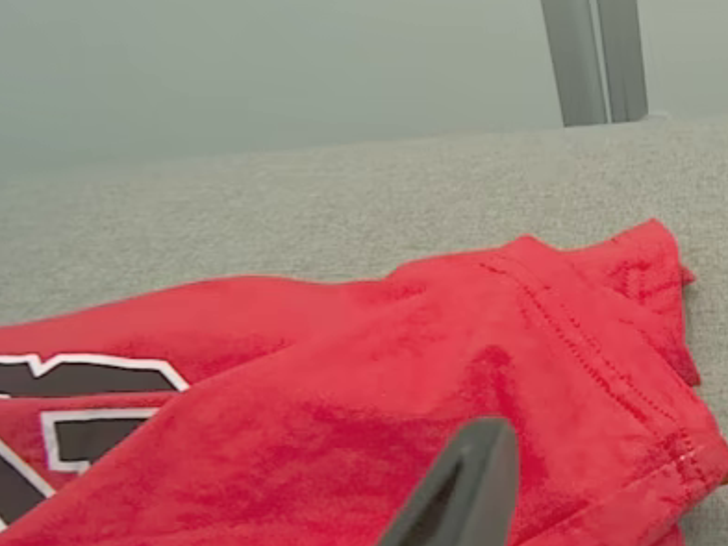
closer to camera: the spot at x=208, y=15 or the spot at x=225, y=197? The spot at x=225, y=197
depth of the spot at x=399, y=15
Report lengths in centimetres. Approx. 77 centimeters
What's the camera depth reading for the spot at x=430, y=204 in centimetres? Approx. 41 centimeters
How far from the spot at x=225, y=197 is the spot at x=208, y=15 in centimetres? Approx. 39 centimeters
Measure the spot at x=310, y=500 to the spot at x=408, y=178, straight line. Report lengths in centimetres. Approx. 23 centimeters
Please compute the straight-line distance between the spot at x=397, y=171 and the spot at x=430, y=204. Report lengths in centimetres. Approx. 5 centimeters
